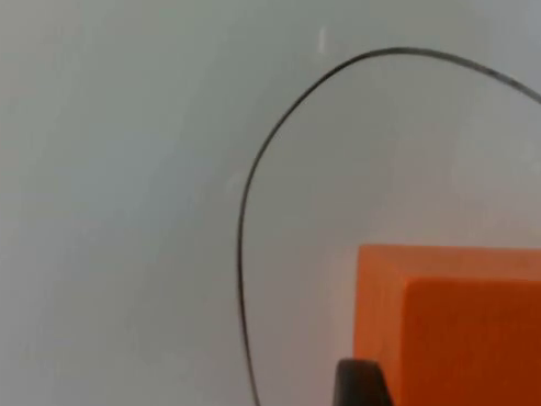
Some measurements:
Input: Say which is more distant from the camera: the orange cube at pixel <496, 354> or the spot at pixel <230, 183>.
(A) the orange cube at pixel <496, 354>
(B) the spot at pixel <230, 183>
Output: (B) the spot at pixel <230, 183>
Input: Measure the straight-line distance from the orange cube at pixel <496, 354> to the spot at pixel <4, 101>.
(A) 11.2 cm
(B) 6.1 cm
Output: (A) 11.2 cm
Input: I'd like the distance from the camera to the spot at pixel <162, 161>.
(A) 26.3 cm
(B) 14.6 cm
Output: (B) 14.6 cm
